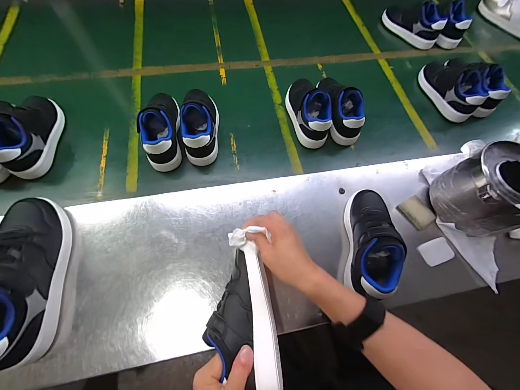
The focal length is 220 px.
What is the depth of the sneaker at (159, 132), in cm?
47.9
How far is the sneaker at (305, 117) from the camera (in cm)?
52.4
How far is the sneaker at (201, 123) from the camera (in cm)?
48.6
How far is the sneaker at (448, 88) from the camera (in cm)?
59.0
